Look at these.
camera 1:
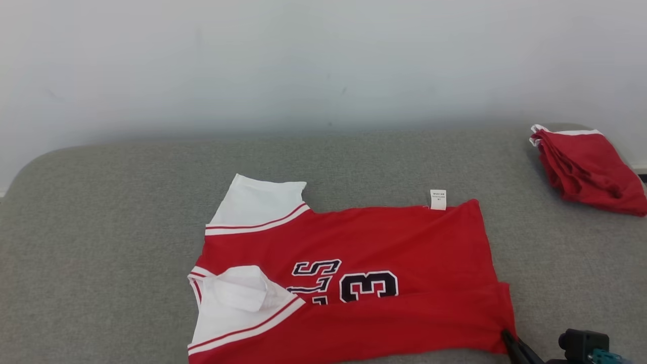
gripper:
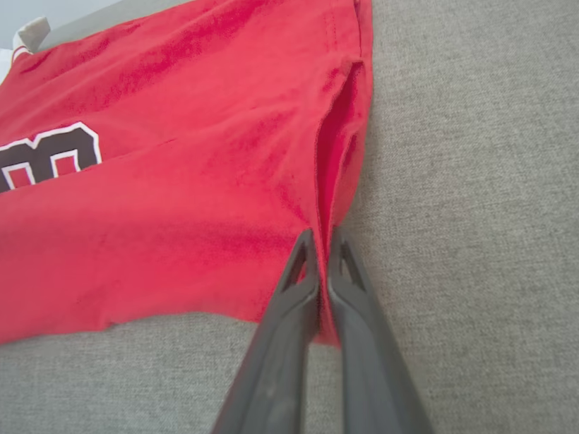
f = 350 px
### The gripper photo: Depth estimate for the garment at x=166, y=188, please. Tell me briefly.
Its depth is about 16.2 centimetres.

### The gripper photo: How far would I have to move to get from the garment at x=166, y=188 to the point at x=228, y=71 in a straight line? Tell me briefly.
Approximately 8.7 centimetres.

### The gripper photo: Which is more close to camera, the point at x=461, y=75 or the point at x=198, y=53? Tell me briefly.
The point at x=461, y=75 is closer to the camera.

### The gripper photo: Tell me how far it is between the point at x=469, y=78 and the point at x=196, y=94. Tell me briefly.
14.4 centimetres or so.

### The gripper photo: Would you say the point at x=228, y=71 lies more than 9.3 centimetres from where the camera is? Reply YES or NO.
YES

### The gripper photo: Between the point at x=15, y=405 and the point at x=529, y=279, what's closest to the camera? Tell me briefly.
Pretty sure it's the point at x=529, y=279.

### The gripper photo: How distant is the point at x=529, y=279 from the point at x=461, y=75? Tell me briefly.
9.5 centimetres

